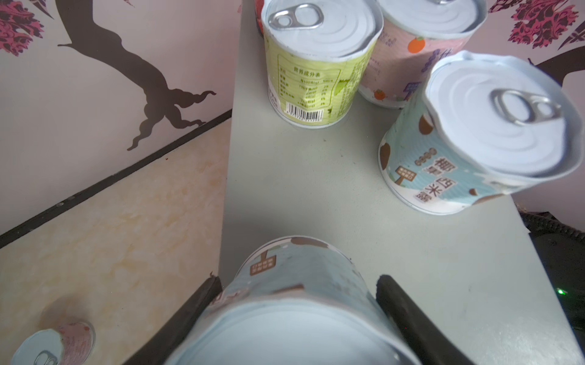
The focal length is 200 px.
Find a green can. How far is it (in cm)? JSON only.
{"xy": [316, 63], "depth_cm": 11.5}
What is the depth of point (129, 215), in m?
0.47
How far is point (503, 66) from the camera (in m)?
0.11
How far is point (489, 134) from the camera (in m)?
0.10
